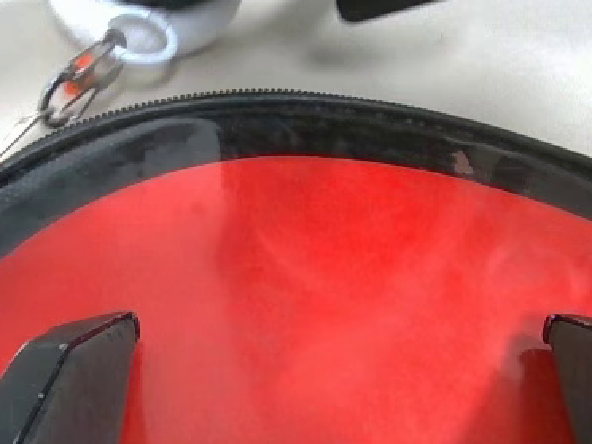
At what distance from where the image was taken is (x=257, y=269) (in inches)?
4.55

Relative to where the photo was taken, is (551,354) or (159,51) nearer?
(551,354)

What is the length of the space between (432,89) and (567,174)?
5.7 centimetres

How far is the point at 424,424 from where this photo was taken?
0.097 m

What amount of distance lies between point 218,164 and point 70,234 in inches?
1.27

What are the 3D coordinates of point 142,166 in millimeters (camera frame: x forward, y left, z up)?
(129, 31, 11)

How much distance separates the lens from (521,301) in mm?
113

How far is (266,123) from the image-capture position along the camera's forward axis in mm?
135

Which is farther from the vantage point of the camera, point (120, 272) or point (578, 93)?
point (578, 93)

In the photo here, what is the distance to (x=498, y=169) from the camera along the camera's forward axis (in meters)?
0.131

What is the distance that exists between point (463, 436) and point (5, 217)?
3.52 inches

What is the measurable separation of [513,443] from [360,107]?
0.074m

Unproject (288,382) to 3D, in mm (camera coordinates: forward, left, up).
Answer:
(101, 1, -26)

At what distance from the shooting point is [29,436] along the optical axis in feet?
0.202

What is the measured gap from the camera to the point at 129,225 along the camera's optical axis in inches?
4.75

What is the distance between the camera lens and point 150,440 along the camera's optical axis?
0.094 meters

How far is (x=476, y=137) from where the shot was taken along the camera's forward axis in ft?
0.434

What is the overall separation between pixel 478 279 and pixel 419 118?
0.126ft

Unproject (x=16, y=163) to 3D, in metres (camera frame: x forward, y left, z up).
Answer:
(0.120, 0.053, 0.011)

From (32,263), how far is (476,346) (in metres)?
0.080

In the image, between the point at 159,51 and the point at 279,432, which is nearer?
the point at 279,432
